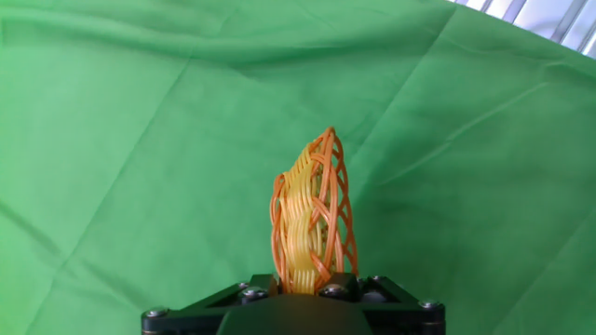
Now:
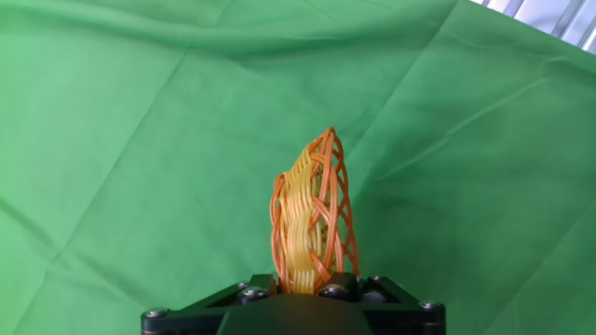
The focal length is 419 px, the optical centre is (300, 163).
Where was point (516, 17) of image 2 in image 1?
[515, 22]
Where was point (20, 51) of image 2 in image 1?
[26, 63]
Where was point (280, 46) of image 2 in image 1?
[281, 55]
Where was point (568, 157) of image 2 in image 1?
[569, 161]
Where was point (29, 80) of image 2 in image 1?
[35, 91]
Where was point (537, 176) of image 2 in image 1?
[539, 180]
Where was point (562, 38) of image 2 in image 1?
[562, 43]
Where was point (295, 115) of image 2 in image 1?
[297, 122]
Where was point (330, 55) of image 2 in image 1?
[330, 62]
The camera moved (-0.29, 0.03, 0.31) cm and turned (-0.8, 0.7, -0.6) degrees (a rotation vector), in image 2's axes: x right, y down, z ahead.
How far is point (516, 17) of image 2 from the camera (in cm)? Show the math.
In image 1: (515, 22)
Lens distortion: small
Corrected for the turn = (515, 22) rotated by (0.8, -0.7, 0.6) degrees = (511, 19)
Parallax in x = 511 − 516 = -5 px, too small to triangulate
Estimated depth ≈ 33.4 cm
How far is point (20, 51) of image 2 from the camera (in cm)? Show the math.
In image 1: (26, 63)
Lens distortion: small
Corrected for the turn = (26, 63) rotated by (0.8, -0.7, 0.6) degrees = (19, 53)
Parallax in y = 53 − 51 = 2 px, too small to triangulate
Estimated depth ≈ 41.6 cm
